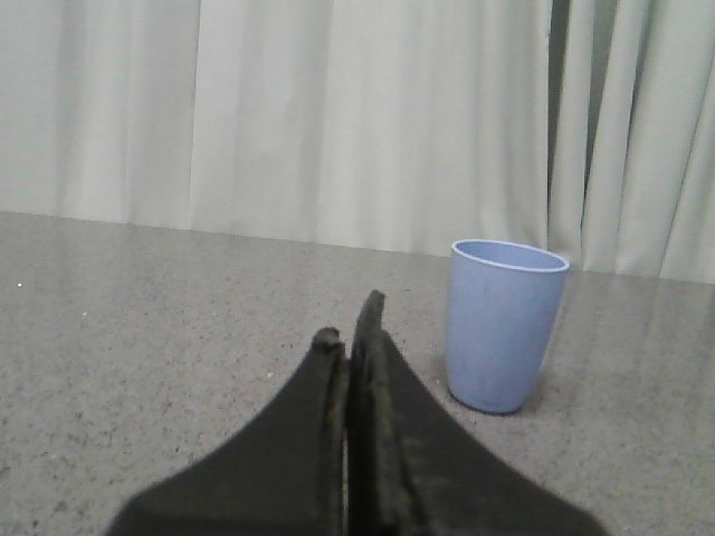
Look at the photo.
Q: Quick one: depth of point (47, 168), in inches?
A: 30.3 in
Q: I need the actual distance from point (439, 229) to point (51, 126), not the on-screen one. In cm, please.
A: 55.8 cm
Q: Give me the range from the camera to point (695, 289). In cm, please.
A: 78.3 cm
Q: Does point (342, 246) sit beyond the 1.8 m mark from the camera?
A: nope
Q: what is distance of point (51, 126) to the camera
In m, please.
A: 0.755 m
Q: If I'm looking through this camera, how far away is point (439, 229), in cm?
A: 80.4 cm
